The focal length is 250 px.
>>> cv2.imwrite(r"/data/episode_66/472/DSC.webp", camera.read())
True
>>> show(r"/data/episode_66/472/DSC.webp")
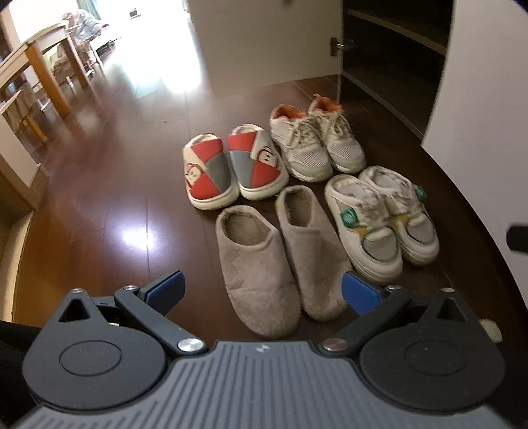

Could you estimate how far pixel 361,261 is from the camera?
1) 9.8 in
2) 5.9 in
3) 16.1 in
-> 3)
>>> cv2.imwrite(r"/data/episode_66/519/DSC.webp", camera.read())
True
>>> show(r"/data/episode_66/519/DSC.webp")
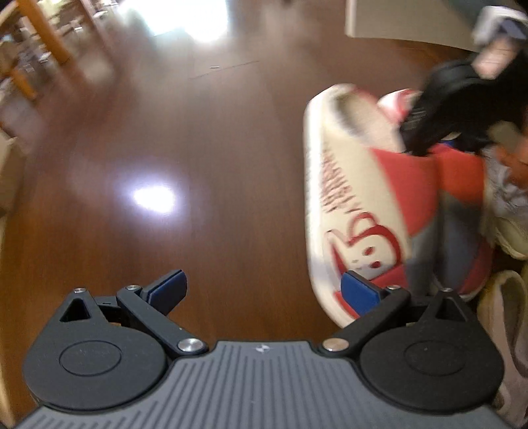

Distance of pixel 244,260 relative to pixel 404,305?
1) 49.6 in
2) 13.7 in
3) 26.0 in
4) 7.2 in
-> 4)
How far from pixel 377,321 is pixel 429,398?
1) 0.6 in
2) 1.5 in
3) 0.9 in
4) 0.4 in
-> 2)
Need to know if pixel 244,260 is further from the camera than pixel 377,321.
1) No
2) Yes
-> 2)
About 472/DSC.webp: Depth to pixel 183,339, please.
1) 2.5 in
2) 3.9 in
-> 1)
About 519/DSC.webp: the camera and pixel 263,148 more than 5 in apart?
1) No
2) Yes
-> 2)
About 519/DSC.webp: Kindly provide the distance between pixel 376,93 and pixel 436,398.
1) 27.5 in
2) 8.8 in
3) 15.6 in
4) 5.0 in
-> 3)
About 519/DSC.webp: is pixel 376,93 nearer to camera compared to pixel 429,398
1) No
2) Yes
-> 1)
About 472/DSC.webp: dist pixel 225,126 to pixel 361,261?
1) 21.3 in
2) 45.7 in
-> 1)
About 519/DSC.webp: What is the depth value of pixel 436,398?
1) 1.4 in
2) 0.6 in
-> 1)
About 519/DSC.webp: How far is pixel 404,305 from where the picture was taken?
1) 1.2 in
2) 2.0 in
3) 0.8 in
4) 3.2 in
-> 4)
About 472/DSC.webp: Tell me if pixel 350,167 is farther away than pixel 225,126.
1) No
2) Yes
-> 1)
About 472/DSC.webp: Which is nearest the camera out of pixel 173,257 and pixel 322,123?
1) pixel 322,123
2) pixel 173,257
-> 2)
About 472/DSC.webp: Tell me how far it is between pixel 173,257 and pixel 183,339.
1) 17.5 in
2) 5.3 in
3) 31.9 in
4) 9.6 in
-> 1)
